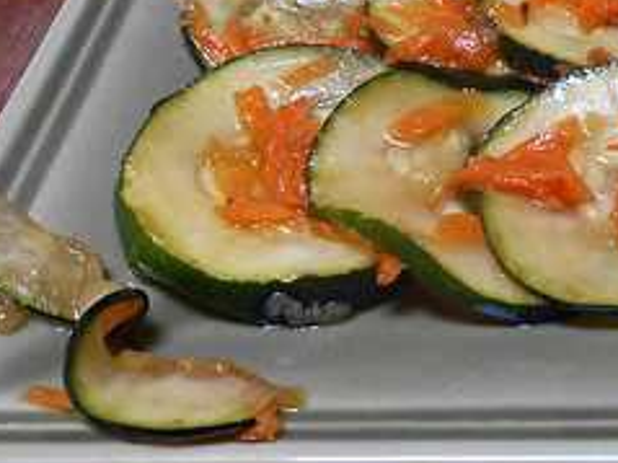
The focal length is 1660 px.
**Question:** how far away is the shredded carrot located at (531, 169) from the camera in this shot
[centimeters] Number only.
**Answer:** 27.1

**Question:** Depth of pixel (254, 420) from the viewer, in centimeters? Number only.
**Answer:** 23.9

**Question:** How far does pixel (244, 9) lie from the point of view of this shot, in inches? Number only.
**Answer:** 12.5

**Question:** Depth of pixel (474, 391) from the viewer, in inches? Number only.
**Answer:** 9.7

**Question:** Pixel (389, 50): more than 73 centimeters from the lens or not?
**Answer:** Nope.

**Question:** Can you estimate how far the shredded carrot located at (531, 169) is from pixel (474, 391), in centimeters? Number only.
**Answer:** 4.1

